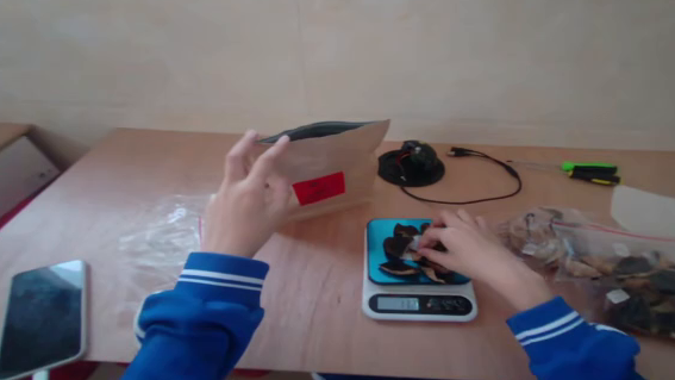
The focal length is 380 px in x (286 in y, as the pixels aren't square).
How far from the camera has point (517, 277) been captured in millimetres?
342

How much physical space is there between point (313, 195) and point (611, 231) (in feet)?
1.317

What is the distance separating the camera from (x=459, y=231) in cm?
40.1

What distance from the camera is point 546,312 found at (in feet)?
1.057

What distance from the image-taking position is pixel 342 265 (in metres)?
0.516

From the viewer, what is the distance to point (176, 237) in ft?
1.821

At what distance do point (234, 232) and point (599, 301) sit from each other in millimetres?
425

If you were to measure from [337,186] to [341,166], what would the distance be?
4.7 centimetres

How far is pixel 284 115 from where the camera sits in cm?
72.2

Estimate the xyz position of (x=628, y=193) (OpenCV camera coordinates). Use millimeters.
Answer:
(485, 9, 597)

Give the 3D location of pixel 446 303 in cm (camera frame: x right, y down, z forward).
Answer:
(13.0, 17.9, 44.8)

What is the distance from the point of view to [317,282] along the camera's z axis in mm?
499

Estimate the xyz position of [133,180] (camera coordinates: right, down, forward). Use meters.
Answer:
(-0.332, -0.021, 0.652)

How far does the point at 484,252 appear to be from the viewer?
36.8cm

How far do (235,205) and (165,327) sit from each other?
132mm

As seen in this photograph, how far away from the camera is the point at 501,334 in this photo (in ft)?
1.398
